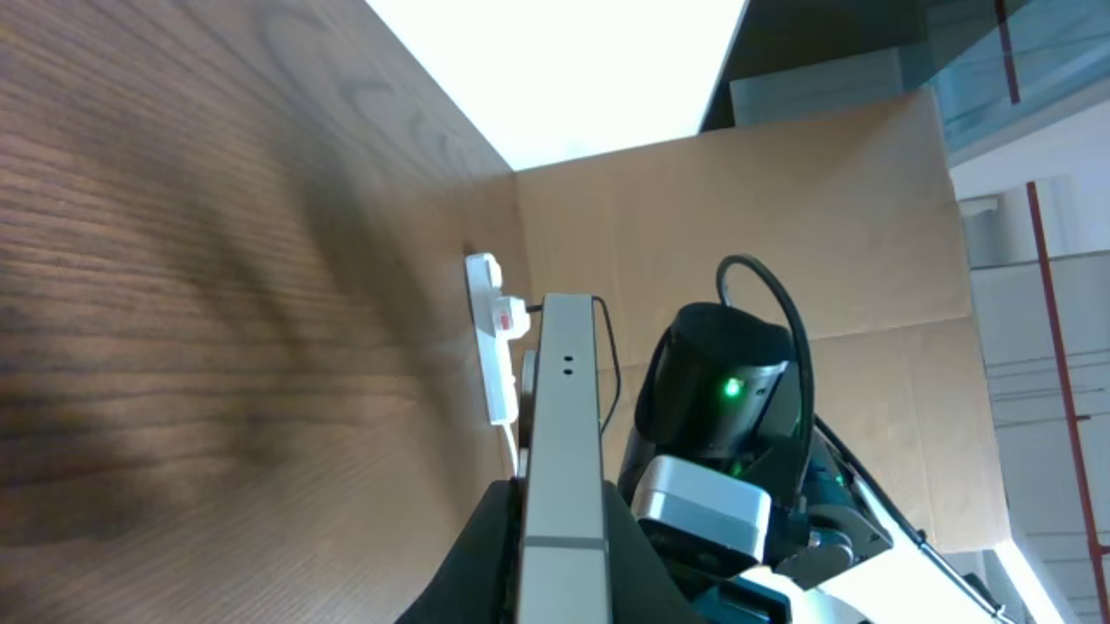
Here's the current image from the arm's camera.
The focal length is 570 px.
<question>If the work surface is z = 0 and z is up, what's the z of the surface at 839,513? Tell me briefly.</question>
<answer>It's 0.278 m up.</answer>
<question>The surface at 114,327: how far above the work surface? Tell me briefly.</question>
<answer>Its height is 0.000 m.</answer>
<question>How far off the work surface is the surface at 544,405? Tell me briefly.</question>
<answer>Its height is 0.171 m.</answer>
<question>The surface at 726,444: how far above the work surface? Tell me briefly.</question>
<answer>Its height is 0.222 m.</answer>
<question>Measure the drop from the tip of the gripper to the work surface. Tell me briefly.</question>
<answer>I'd estimate 0.169 m.</answer>
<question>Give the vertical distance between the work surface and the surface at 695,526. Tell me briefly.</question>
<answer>Its height is 0.197 m.</answer>
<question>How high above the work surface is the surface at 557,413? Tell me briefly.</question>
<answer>It's 0.173 m up.</answer>
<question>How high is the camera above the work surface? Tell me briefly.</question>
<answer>The camera is at 0.188 m.</answer>
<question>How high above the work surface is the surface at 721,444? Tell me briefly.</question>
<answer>It's 0.220 m up.</answer>
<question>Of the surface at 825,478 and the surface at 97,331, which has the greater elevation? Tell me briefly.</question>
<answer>The surface at 825,478 is higher.</answer>
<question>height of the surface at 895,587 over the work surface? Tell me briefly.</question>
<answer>Its height is 0.314 m.</answer>
